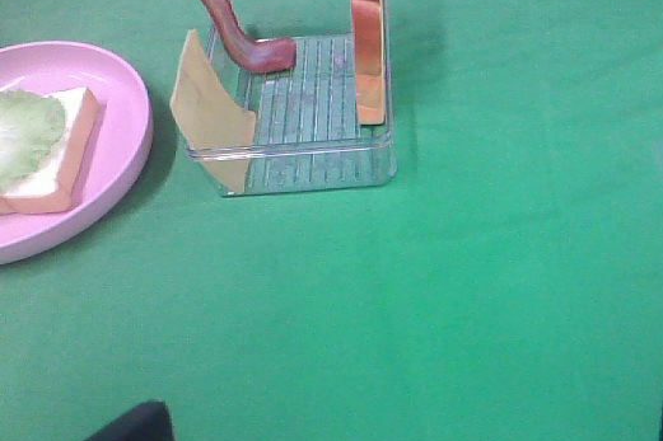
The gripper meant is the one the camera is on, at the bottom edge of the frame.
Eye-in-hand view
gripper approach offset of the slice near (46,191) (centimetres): 31.4
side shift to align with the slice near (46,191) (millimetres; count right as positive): -229
